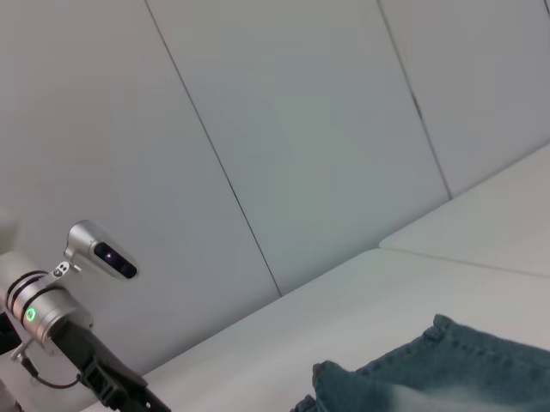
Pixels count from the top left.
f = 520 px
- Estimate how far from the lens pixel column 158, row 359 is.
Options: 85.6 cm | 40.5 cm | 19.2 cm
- 85.6 cm
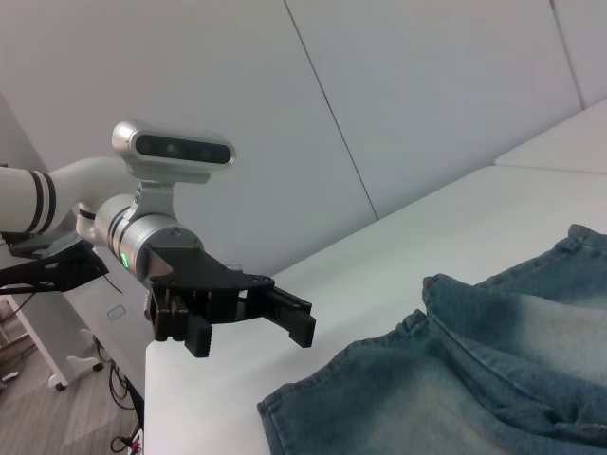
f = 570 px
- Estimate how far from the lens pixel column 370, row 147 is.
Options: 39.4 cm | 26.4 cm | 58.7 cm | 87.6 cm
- 87.6 cm
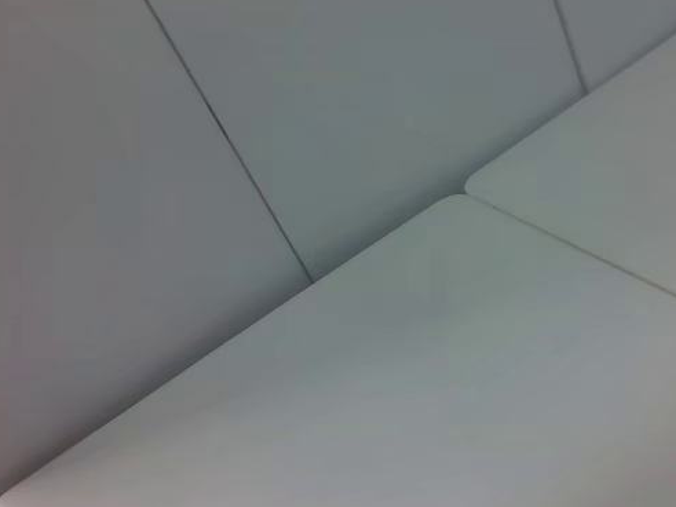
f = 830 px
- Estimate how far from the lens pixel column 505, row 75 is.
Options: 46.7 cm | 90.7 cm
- 90.7 cm
